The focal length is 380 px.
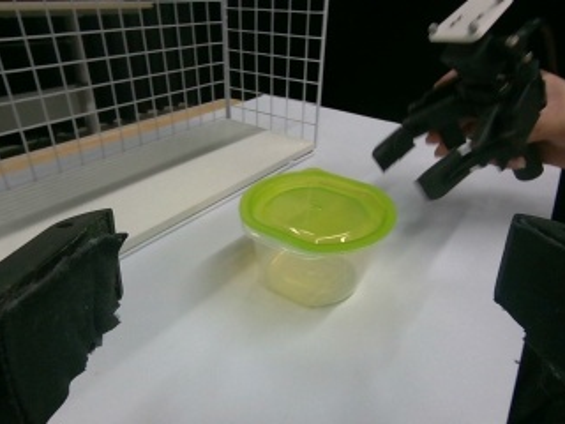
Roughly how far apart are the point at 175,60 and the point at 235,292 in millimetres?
428

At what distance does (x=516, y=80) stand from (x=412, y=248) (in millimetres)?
151

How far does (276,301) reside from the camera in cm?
26.9

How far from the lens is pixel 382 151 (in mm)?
354

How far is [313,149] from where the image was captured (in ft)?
1.64

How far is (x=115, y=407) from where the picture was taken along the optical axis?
0.20m

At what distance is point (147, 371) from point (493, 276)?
10.30 inches

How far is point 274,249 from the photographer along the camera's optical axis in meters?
0.24

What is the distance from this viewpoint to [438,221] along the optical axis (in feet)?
1.22

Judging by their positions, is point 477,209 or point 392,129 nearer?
point 477,209

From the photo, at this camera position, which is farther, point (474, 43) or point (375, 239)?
point (474, 43)

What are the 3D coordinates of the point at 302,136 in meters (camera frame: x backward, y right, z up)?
(-0.527, 0.027, 0.103)

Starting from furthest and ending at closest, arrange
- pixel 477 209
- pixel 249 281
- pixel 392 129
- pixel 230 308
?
1. pixel 392 129
2. pixel 477 209
3. pixel 249 281
4. pixel 230 308

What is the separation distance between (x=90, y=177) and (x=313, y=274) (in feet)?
0.89

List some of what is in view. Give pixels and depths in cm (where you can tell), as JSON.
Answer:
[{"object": "yellow-green lid", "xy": [318, 212], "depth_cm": 29.0}, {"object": "white wire basket", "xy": [75, 87]}]

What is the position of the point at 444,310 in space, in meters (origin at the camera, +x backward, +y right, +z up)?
(-0.270, 0.113, -0.069)

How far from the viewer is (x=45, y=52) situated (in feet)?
1.42

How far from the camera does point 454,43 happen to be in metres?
0.30
